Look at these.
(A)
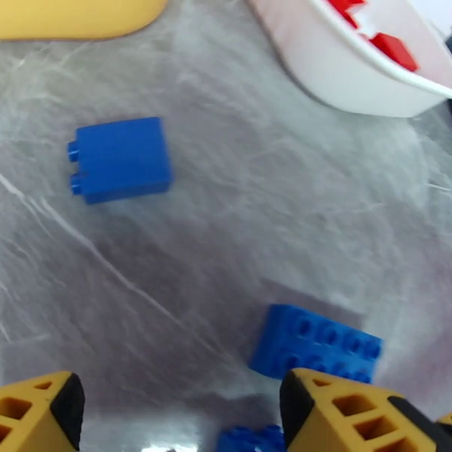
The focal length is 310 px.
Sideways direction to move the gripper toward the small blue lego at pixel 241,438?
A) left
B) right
B
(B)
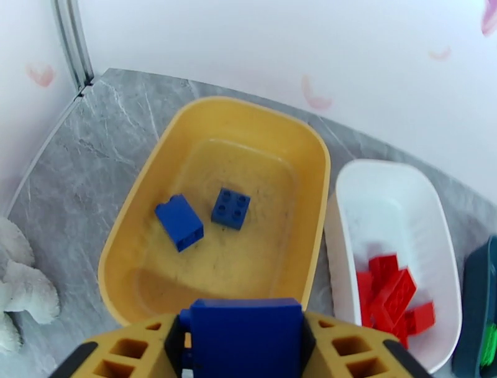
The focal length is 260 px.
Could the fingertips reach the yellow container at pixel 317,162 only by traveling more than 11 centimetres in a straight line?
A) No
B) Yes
B
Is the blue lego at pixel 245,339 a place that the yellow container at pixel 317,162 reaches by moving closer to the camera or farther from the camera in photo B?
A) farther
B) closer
B
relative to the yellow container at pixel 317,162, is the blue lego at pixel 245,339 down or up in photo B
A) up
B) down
B
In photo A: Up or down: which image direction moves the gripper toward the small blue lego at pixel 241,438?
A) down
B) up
A
